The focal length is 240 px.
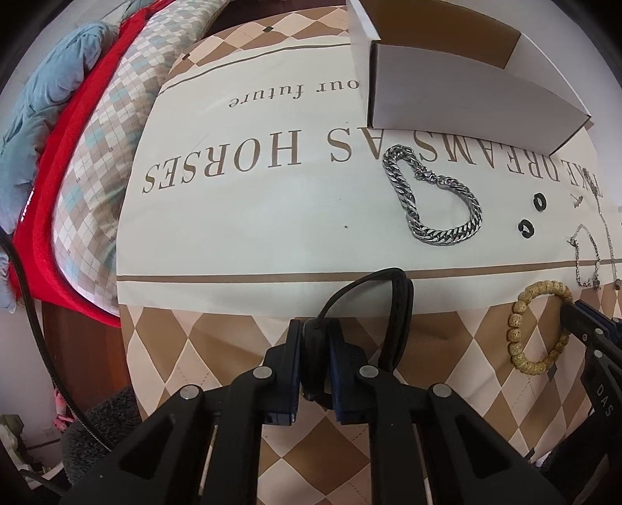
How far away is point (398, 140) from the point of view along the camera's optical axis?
13.8 cm

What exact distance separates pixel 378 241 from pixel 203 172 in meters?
0.133

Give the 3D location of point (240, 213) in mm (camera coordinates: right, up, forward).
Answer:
(-47, 32, 146)

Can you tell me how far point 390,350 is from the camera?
109mm

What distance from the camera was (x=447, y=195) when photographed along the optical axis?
0.129m

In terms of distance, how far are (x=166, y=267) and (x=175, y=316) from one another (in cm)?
3.6

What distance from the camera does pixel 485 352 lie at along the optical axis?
112 mm

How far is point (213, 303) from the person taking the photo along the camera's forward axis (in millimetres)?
140

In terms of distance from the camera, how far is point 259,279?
5.41 inches

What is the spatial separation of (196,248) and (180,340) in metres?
0.064

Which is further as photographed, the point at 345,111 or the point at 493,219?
the point at 345,111

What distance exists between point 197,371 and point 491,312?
0.193m

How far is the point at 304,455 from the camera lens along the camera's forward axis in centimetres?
11.9

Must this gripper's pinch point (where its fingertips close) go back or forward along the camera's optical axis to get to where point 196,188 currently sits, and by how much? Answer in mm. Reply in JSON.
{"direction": "forward", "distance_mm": 24}

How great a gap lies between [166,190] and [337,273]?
0.490 feet

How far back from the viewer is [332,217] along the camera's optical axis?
13.7cm

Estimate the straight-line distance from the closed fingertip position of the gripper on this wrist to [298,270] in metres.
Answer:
0.032

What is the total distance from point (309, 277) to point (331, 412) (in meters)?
0.082

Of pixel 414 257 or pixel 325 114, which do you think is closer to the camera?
pixel 414 257

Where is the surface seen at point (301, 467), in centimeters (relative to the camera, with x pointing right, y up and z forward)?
(-0.8, -13.8, 11.7)

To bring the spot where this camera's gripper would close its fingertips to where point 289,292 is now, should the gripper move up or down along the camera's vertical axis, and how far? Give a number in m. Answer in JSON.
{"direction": "up", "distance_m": 0.018}

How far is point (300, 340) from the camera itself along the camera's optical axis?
10.3 centimetres

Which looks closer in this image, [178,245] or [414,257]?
[414,257]

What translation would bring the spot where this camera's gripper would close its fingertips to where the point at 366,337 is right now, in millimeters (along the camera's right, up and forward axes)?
(30, -6, -5)

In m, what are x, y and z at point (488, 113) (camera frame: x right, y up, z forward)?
(0.115, 0.098, 0.101)
